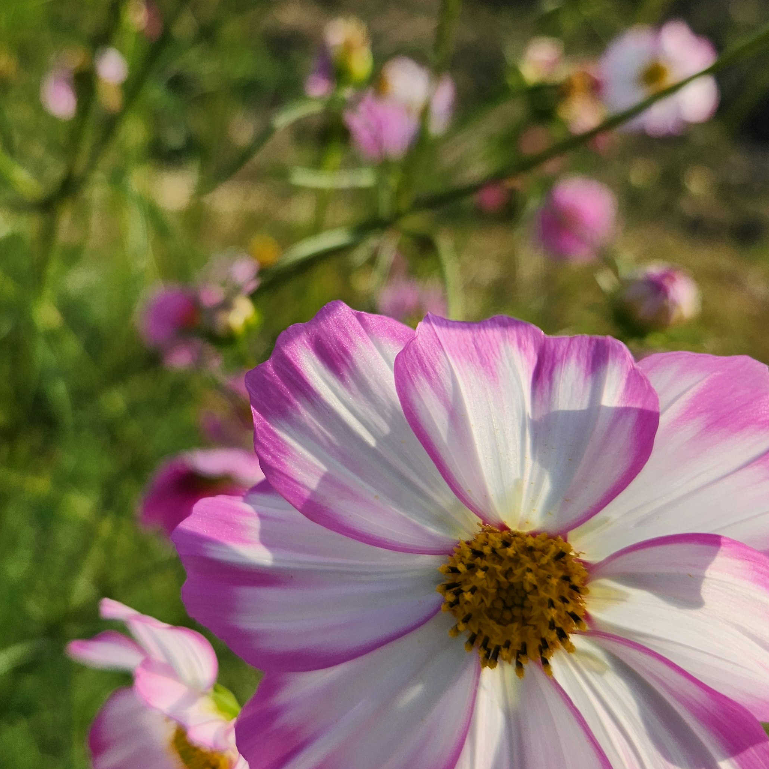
Please tell me the depth of the pink petal at x=723, y=464 as seen from the camera. Answer in centimetres. Format: JSON Answer: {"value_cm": 10.6}
Please tell me the depth of the white petal with pink edge at x=296, y=584 as seen from the camera. Answer in centimetres. Format: JSON Answer: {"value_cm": 10.6}
Please tell me the depth of the flower disc florets at x=514, y=595 as seen from the camera. Answer in centimetres. Format: JSON Answer: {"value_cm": 11.1}
how far is it the flower disc florets at x=514, y=595 to the white petal with pink edge at x=296, y=584
Answer in centimetres. Format: JSON Answer: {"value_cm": 2.5}
will need to grip the flower disc florets at x=514, y=595, how wide is it
Answer in centimetres. Format: JSON Answer: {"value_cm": 1.6}
From the image, estimate how long the white petal with pink edge at x=296, y=584 really is. Answer in centimetres. Format: JSON Answer: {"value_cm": 2.8}
